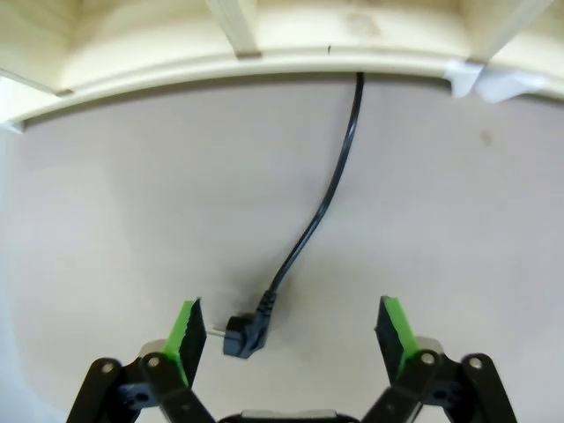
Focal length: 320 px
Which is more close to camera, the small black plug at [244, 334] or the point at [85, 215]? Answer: small black plug at [244, 334]
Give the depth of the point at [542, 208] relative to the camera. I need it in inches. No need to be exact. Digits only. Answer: 10
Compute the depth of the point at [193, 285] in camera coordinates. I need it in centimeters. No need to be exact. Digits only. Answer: 30
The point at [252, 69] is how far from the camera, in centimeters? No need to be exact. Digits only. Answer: 24
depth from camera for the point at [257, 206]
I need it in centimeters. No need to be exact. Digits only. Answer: 29
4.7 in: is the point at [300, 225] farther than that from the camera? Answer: Yes.
